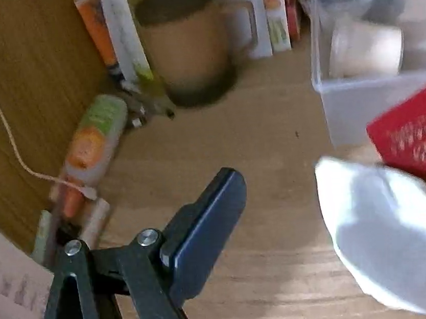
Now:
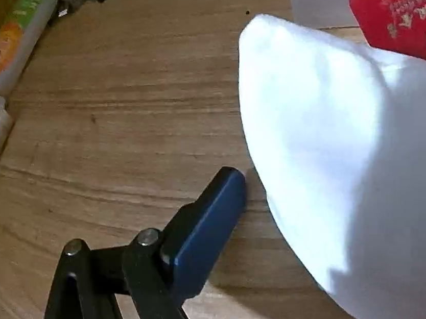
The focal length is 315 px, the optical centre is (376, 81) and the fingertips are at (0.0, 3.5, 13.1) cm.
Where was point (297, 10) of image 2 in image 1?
[334, 137]
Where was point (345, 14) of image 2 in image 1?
[364, 135]
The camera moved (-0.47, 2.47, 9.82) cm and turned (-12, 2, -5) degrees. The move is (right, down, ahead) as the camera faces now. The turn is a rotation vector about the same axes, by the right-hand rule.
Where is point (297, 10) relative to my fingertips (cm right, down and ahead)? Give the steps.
In image 1: (334, 137)
Lens distortion: too large to triangulate
Depth by eye ≈ 15.9 cm
Right of the camera ≈ -4.2 cm
Down from the camera ≈ -3.8 cm
From the fingertips = (right, down, depth) - fingertips = (-4.2, -3.8, 15.9) - (0.0, 3.5, 13.1) = (-4.2, -7.3, 2.8) cm
Between the fingers? no
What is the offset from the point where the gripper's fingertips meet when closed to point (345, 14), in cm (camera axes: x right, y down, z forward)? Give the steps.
In image 1: (364, 135)
Lens distortion: small
With the camera's turn undone = (364, 135) rotated by (12, -2, 5) degrees = (351, 67)
Parallax in y = 67 - 14 = 53 px
Pixels from centre = 67 - 81 = -14 px
Depth = (focal length × move down - pixels from centre × move ahead) / parallax = (315 × 2.47 - (-14) × 9.82) / 53 = (778.05 - (-137.48)) / 53 = 915.53 / 53 = 17.3 cm
Right of the camera ≈ -1.8 cm
Down from the camera ≈ -3.8 cm
From the fingertips = (right, down, depth) - fingertips = (-1.8, -3.8, 17.3) - (0.0, 3.5, 13.1) = (-1.8, -7.3, 4.2) cm
Between the fingers? no
